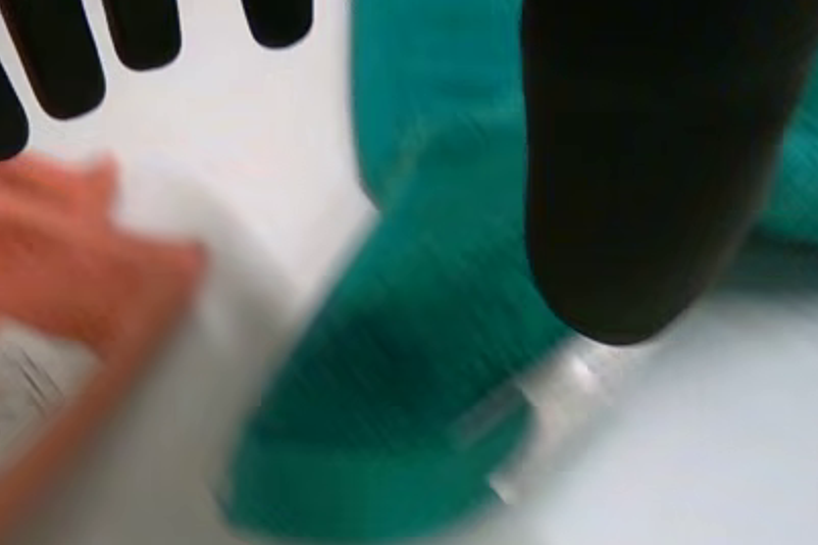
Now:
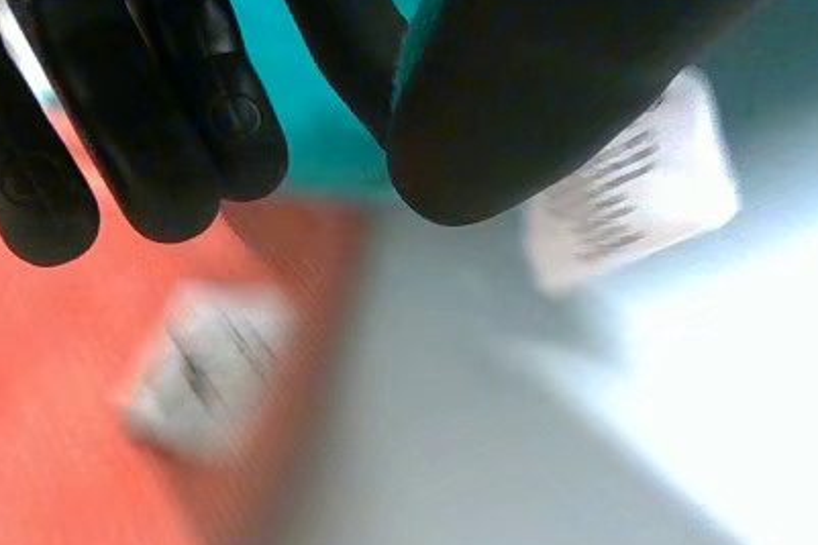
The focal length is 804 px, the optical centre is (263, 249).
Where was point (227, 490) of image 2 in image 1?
out of view
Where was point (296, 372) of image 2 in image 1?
[74, 429]
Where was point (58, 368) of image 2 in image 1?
out of view
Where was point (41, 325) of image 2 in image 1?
out of view
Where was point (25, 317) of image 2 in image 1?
out of view
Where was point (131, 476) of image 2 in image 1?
out of view
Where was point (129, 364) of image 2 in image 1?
out of view
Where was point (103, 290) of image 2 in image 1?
out of view
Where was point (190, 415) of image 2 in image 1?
out of view
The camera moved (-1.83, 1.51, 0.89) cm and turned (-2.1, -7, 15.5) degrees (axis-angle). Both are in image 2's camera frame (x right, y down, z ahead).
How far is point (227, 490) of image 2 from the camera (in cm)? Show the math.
In image 1: out of view, so can't triangulate
Estimated depth ≈ 17.2 cm
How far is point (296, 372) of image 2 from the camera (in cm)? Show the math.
In image 1: (74, 429)
Lens distortion: small
With the camera's turn undone = (74, 429) rotated by (2.1, 7, -15.5) degrees = (224, 426)
Disparity in x = 224 − 296 = -72 px
Pixels from centre = 224 − 263 = -39 px
Depth = (focal length × move right − pixels from centre × move ahead) ÷ disparity = (804 × (-1.83) − (-39) × 0.89) ÷ (-72) = (-1471.32 − (-34.71)) ÷ (-72) = -1436.61 ÷ (-72) = 20.0 cm
